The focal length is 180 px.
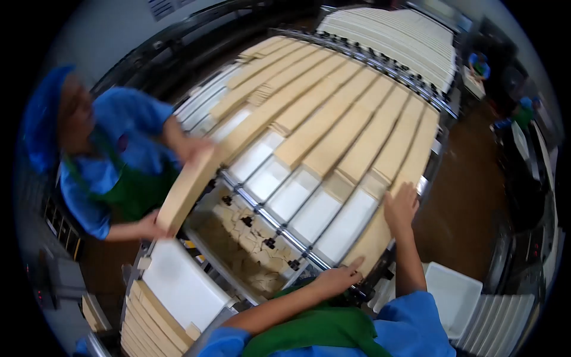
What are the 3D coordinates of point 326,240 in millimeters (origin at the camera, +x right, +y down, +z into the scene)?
(101, 157, 502)

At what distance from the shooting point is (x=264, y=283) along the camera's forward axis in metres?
0.887

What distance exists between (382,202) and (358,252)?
0.540ft

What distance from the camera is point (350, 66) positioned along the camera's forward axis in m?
0.691

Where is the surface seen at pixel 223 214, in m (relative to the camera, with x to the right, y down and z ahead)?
(-0.395, 0.165, 0.998)

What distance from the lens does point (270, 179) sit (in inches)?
23.12

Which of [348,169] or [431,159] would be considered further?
[431,159]

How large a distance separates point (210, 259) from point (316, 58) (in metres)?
1.166

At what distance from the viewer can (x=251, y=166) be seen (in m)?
0.614

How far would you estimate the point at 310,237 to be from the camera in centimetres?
52.1

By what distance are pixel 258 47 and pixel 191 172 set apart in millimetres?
844

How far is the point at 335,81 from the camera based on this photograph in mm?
653

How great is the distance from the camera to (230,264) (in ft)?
3.026

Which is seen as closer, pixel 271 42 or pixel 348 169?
pixel 348 169

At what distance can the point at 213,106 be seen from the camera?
2.311 ft

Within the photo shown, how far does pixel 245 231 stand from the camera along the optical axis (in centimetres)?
98.0

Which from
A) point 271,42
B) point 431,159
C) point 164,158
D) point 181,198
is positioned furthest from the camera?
point 271,42

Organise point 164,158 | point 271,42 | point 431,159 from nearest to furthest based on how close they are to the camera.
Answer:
point 164,158 < point 431,159 < point 271,42

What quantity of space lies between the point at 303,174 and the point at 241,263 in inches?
24.76

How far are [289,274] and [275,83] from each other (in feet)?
3.138

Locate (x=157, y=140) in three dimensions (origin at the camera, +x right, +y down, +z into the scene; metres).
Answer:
(-0.472, -0.160, 0.500)

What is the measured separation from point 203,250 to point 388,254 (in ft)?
2.929
